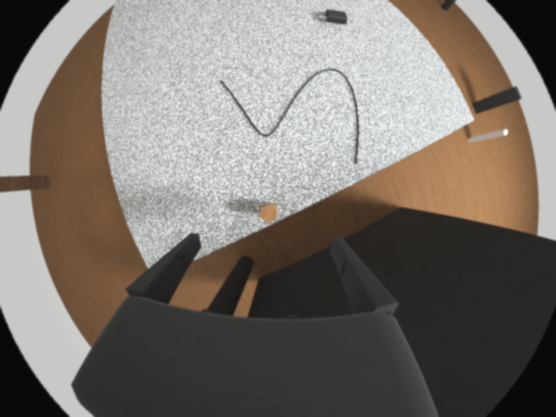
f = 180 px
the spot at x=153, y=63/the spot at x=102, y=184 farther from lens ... spot at x=102, y=184
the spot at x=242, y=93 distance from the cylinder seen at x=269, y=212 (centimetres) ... 21.7
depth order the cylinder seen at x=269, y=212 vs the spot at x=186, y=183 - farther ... spot at x=186, y=183
